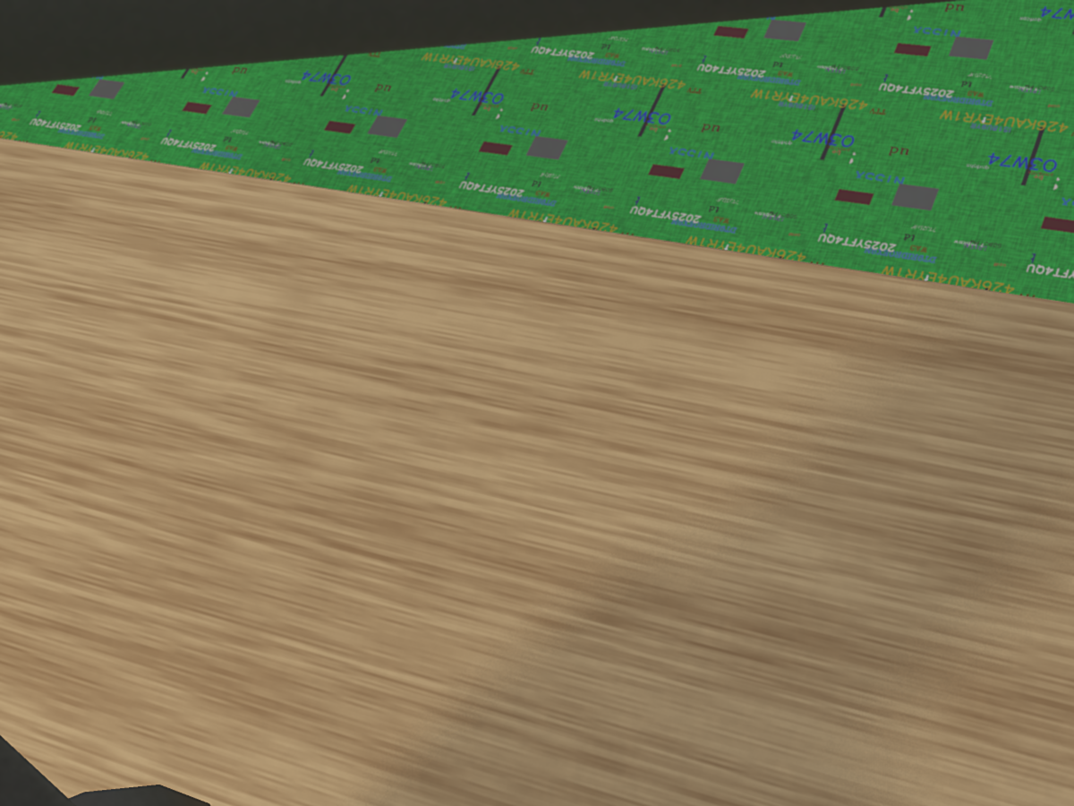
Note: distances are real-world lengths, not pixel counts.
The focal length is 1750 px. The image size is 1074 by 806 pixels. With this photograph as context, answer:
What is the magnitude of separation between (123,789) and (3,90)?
1.877 metres

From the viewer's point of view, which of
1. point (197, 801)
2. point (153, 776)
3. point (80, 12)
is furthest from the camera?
point (153, 776)

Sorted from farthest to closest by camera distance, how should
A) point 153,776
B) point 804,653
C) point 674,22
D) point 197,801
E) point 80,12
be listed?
point 153,776 → point 804,653 → point 197,801 → point 674,22 → point 80,12

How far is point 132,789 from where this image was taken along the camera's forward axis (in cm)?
45.1

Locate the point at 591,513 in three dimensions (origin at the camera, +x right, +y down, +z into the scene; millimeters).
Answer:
(19, 38, 607)

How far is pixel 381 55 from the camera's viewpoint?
2.018m

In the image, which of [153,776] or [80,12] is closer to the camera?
[80,12]

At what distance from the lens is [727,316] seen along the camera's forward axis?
64.0 centimetres

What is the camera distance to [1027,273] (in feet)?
5.262

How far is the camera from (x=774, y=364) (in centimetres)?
62.2

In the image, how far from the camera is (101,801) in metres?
0.442

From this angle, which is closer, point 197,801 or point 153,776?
point 197,801

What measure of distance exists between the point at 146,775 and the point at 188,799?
0.138 meters

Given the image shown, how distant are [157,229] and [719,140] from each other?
112.6 cm

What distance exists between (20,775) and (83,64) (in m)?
0.191

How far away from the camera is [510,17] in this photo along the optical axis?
19.2cm

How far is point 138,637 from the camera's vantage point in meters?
0.630

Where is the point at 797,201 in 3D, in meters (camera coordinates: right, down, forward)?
(0.258, -0.199, 1.726)

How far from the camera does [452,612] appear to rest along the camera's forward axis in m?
0.600

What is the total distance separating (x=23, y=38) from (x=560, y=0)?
56mm

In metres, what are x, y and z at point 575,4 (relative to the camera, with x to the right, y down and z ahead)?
(0.004, -0.043, 0.190)

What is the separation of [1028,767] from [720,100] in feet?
4.541
